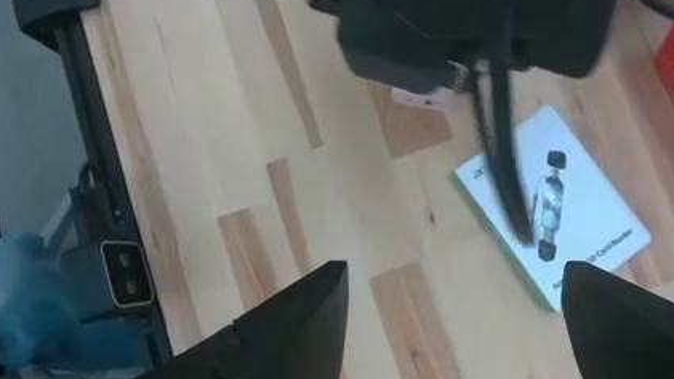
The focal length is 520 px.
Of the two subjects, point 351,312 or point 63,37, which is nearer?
point 351,312

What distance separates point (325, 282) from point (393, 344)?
0.284m

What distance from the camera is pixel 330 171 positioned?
379 mm

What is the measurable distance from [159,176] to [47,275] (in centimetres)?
42.6

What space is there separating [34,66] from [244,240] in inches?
48.72

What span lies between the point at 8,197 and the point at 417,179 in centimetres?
126.2

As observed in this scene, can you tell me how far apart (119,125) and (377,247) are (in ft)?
0.685

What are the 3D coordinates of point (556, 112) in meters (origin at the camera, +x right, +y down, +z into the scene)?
(0.156, -0.055, 0.353)

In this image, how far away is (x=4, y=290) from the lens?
0.695m

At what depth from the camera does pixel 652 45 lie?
1.190ft

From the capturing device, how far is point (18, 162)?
52.68 inches

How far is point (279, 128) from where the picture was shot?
15.30 inches

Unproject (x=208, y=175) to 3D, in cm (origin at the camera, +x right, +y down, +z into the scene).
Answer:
(-9.1, -1.0, 39.0)

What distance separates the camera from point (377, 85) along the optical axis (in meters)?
0.385

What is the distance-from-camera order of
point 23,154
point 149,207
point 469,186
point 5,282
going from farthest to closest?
point 23,154 > point 5,282 > point 149,207 > point 469,186

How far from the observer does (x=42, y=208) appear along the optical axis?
1315 millimetres

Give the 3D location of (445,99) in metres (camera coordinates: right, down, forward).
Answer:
(0.080, -0.066, 0.375)

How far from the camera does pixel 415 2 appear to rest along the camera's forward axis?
16.3 centimetres

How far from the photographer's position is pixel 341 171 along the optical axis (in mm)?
379

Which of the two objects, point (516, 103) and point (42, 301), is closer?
point (516, 103)

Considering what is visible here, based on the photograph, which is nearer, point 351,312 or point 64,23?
point 351,312

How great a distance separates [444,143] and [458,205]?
0.047 meters

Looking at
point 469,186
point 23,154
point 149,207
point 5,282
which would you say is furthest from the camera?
point 23,154
